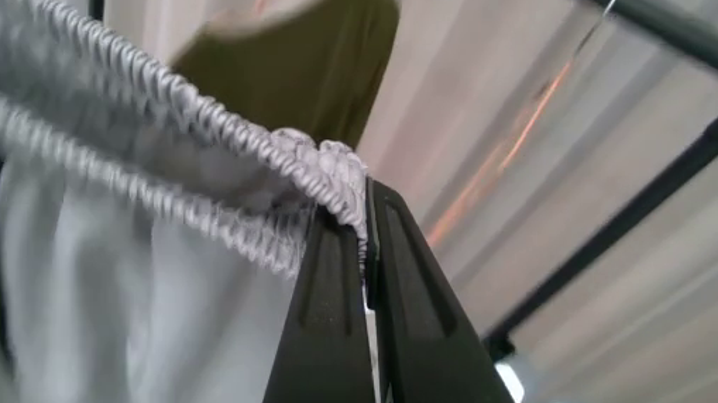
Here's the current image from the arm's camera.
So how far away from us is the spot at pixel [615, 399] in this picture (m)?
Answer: Its depth is about 1.349 metres.
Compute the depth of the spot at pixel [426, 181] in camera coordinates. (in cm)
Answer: Somewhere near 127.9 centimetres.
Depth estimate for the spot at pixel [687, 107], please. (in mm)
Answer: I'd estimate 977 millimetres.
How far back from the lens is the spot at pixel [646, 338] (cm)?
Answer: It's about 123.6 centimetres away.
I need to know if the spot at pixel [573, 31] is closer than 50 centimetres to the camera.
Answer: no
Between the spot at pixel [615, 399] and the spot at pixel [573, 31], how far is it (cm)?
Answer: 102.6 centimetres
